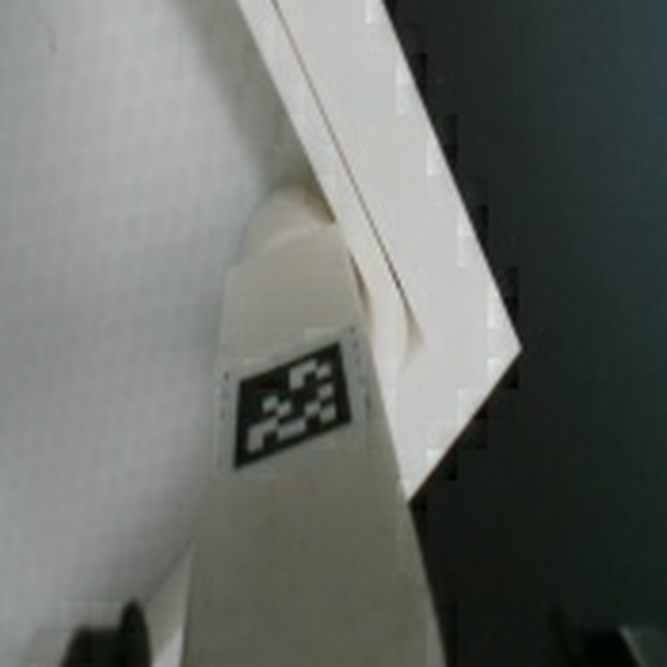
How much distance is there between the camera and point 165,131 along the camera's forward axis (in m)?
0.178

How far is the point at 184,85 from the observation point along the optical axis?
0.176 m

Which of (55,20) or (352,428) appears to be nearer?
(352,428)

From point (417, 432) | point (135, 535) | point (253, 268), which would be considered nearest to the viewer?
point (253, 268)

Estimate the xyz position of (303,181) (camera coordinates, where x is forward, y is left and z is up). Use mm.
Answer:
(184, 9, 26)

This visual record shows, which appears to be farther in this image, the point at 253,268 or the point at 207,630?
the point at 253,268

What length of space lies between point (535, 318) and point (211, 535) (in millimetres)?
146

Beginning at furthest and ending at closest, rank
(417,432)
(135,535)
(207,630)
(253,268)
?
(135,535) → (417,432) → (253,268) → (207,630)

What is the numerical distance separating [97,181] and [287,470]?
111 millimetres

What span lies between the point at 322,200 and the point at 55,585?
4.68 inches

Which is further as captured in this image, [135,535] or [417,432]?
[135,535]

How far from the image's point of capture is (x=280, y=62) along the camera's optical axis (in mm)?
152

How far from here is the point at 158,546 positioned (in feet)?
0.669

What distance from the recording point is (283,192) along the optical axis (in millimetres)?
180

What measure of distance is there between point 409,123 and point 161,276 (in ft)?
0.266

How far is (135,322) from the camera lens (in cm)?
18.8

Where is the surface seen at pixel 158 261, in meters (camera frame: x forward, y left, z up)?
(0.185, 0.055, 0.013)

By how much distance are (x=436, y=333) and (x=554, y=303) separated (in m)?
0.057

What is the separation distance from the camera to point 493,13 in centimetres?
18.5

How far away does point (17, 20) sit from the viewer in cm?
16.7

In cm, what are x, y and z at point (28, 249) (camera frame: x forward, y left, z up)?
(18.0, 9.2, 1.4)

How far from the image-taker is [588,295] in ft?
0.681

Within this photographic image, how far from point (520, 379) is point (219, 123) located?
0.113m
